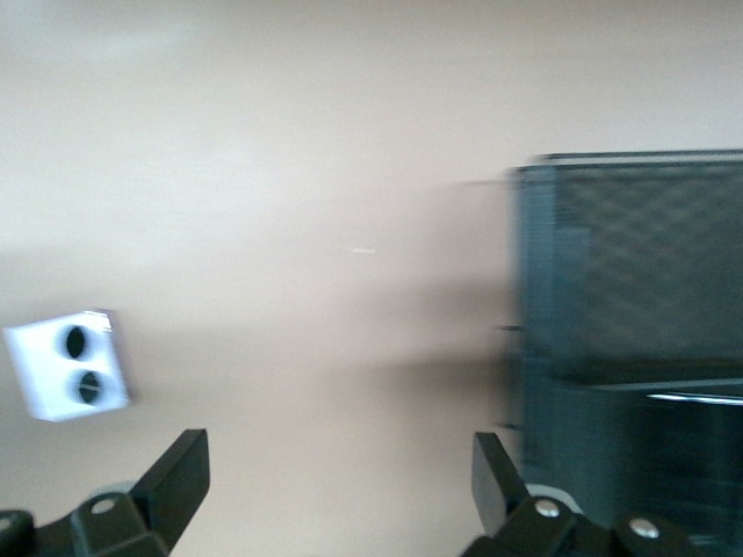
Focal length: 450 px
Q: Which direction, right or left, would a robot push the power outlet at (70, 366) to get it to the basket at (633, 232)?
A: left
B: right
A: B: right
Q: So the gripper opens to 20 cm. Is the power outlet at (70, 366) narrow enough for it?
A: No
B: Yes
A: B: Yes
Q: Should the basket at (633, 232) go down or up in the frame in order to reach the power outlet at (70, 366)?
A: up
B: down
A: B: down
